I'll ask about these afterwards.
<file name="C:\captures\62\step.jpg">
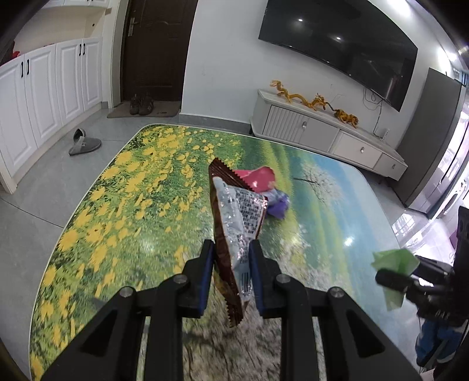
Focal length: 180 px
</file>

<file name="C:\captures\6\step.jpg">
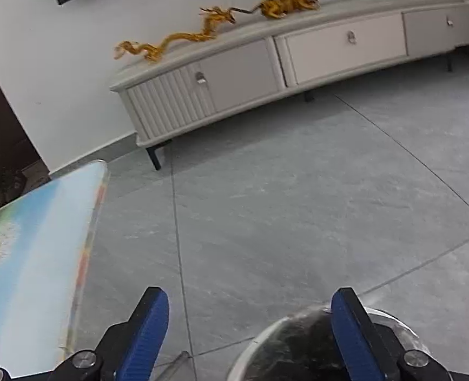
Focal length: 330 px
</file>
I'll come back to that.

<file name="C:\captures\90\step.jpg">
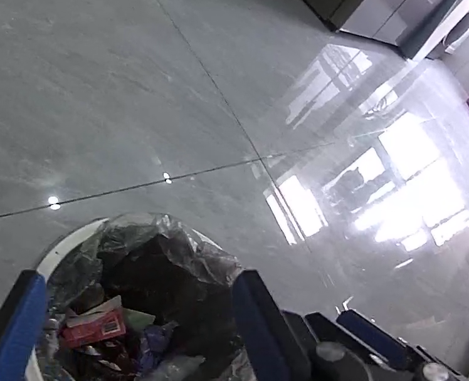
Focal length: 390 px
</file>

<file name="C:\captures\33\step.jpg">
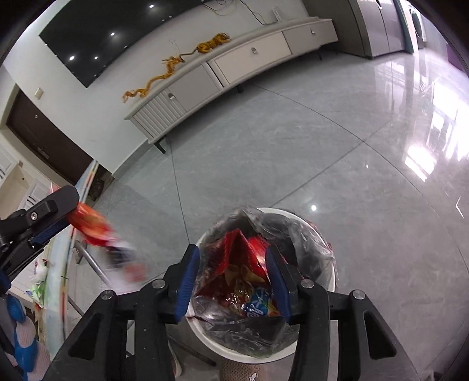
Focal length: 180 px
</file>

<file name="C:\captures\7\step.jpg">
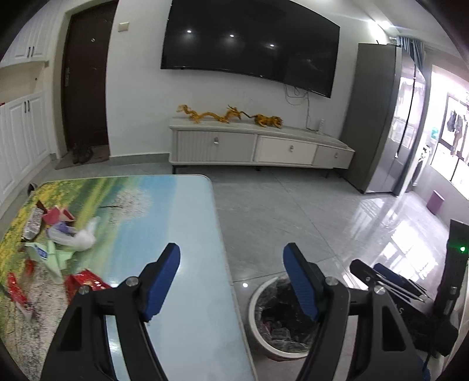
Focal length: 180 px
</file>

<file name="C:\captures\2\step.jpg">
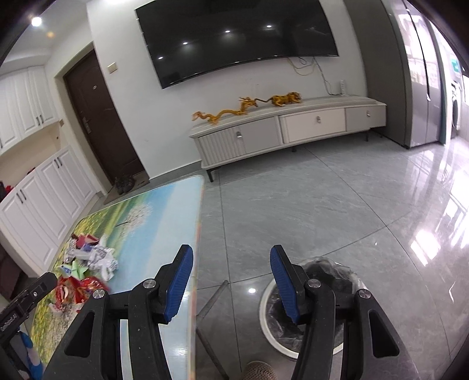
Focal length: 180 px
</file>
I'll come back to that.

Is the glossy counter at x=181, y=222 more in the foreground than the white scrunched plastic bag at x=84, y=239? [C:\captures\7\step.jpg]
No

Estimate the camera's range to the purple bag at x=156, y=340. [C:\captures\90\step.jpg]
421 mm

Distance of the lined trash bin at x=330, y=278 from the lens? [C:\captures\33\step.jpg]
186 mm

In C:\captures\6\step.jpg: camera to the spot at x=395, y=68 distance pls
1518 mm

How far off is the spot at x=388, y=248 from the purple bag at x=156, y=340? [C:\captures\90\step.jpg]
893 mm

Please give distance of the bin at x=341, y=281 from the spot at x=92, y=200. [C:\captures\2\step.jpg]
2701 mm

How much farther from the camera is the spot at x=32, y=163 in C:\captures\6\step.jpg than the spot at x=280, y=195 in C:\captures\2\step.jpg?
1058 mm

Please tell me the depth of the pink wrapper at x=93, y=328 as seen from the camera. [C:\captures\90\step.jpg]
375 mm

